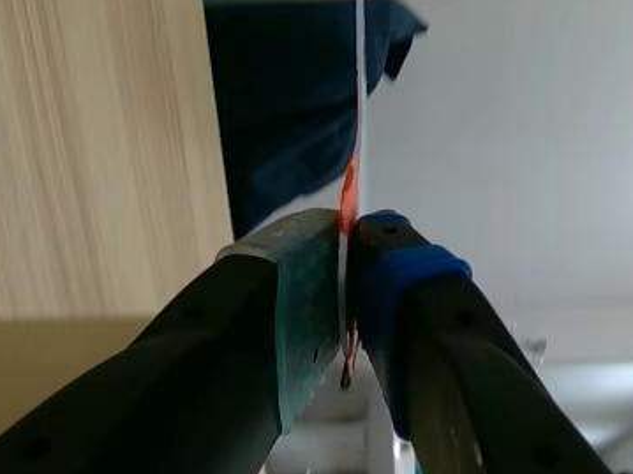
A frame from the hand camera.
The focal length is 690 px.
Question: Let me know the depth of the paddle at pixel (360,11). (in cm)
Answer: About 54.3 centimeters.

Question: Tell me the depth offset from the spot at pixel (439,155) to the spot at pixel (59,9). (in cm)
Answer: About -133.8 centimeters.

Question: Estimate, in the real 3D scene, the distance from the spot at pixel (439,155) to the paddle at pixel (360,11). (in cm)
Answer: About 114.8 centimeters.

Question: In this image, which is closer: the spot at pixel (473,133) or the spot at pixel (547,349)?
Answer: The spot at pixel (473,133).

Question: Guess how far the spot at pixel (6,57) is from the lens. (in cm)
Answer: About 28.6 centimeters.

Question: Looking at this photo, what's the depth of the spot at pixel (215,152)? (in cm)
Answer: About 52.0 centimeters.

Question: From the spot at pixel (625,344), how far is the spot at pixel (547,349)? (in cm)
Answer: About 27.9 centimeters.

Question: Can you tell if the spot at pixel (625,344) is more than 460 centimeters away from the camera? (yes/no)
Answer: No.

